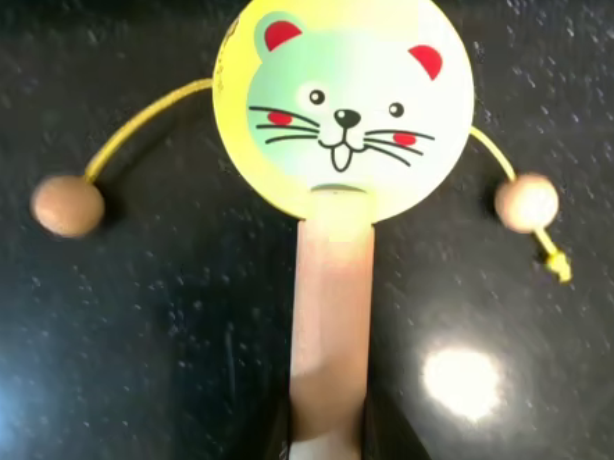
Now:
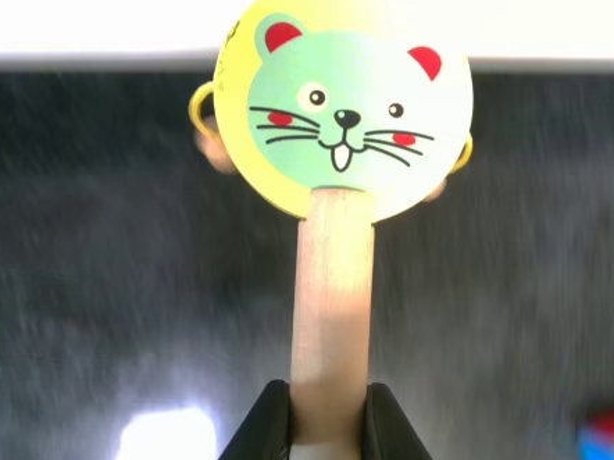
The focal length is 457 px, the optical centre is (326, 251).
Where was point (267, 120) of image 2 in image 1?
moved
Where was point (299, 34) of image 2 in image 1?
moved
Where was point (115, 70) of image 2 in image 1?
out of view
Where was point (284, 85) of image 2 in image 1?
moved
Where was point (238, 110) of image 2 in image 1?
moved
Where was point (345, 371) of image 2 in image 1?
moved
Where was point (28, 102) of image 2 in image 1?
out of view
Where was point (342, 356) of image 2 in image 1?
moved
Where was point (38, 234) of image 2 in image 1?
out of view
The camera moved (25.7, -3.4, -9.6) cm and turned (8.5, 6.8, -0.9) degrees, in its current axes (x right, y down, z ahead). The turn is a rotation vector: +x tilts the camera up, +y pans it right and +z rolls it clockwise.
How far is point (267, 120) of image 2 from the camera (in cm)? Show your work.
Same point in image 1: it moved, so can't triangulate
Depth by eye ~ 8.7 cm
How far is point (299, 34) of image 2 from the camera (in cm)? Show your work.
Same point in image 1: it moved, so can't triangulate
Depth by eye ~ 8.6 cm
